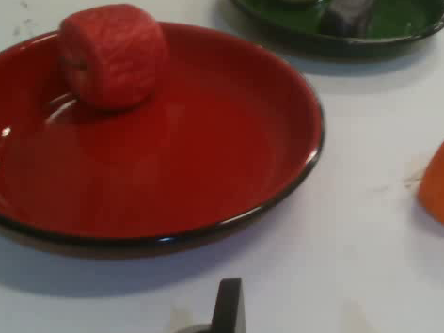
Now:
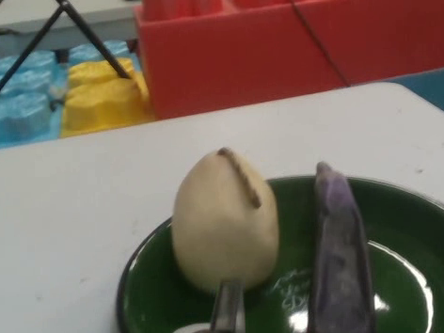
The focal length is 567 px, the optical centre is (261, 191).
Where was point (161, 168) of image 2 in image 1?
out of view
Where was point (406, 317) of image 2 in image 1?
[382, 32]
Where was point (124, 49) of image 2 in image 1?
out of view
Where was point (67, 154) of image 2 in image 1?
out of view
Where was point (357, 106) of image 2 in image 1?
out of view
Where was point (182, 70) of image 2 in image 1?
out of view
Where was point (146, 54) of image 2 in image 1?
out of view
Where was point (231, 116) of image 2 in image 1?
out of view
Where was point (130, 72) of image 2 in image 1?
out of view
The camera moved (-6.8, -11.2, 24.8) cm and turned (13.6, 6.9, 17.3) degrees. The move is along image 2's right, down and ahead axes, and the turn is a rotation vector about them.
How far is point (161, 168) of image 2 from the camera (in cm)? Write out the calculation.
In image 1: out of view, so can't triangulate
Depth ≈ 54.1 cm
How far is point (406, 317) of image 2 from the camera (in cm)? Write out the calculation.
In image 1: (382, 32)
Lens distortion: small
Corrected for the turn = (382, 32) rotated by (-13.6, -6.9, -17.3) degrees = (279, 153)
Disparity in y = 153 − 317 = -164 px
Pixels from centre = 153 − 191 = -38 px
Depth = (focal length × move down − pixels from centre × move ahead) ÷ disparity = (567 × (-11.2) − (-38) × 24.8) ÷ (-164) = (-6350.4 − (-942.4)) ÷ (-164) = -5408 ÷ (-164) = 33.0 cm
